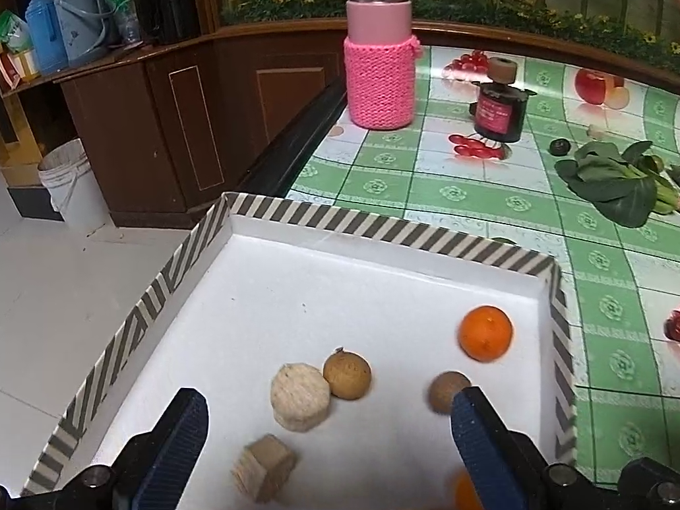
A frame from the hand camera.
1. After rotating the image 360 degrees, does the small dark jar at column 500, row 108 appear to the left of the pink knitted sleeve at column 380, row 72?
no
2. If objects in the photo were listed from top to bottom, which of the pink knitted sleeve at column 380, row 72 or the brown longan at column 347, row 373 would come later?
the brown longan
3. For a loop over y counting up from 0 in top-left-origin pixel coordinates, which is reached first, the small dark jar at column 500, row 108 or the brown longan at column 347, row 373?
the small dark jar
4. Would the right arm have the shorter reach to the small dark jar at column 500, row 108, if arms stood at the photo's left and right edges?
yes
